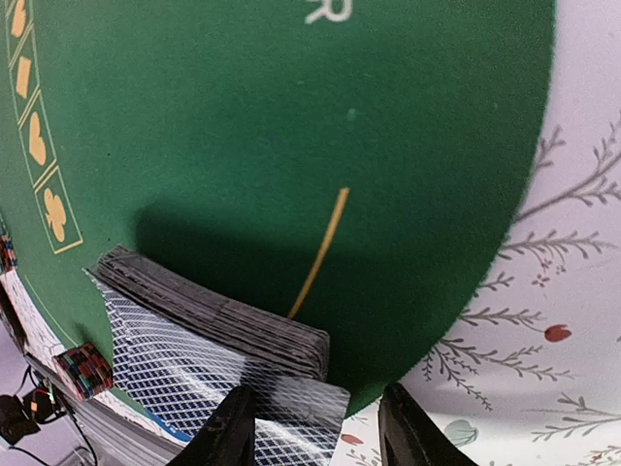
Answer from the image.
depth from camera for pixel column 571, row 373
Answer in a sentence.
By my estimate, pixel column 571, row 373 is 6.5 cm from the camera.
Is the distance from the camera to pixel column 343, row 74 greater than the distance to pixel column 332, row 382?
No.
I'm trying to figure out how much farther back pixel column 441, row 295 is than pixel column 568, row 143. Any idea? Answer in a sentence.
How much farther pixel column 441, row 295 is than pixel column 568, row 143 from the camera: 2.2 cm.
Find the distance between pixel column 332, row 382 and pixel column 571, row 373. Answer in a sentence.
Measured point to point, pixel column 332, row 382 and pixel column 571, row 373 are 7.3 cm apart.
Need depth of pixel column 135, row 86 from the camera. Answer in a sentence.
From the viewpoint of this photo, pixel column 135, row 86 is 9.2 cm away.
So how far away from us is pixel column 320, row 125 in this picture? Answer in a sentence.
From the viewpoint of this photo, pixel column 320, row 125 is 7.2 cm away.
